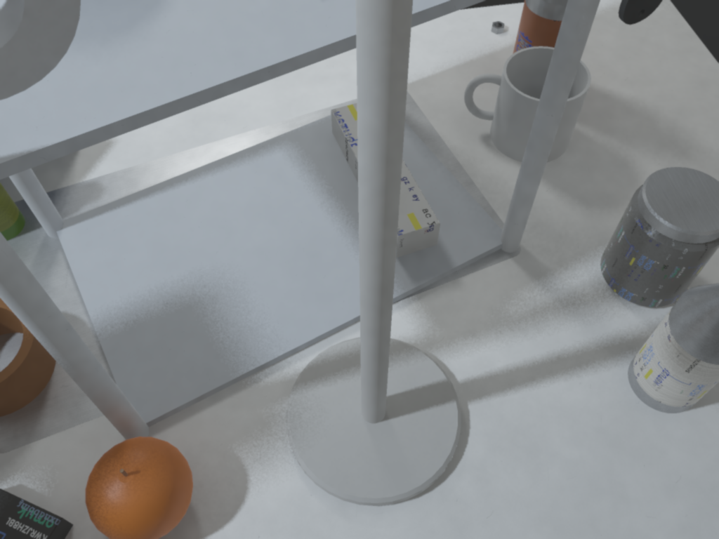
When the nut at (x=498, y=27) and the jar at (x=663, y=237) are compared by camera distance, the farther is the nut.
As the crow flies, pixel (x=718, y=182) to the mug at (x=523, y=107) is 204mm.
The segment joining the nut at (x=498, y=27) and the jar at (x=663, y=237) has a length of 438mm.
The estimated depth of the mug at (x=523, y=107) from the camera is 670mm.
Out of pixel (x=348, y=19) and pixel (x=629, y=406), the one further from the camera is pixel (x=629, y=406).
From the lens, pixel (x=125, y=347) is about 588mm away.
Pixel (x=718, y=182) has a depth from the camera of 554mm.
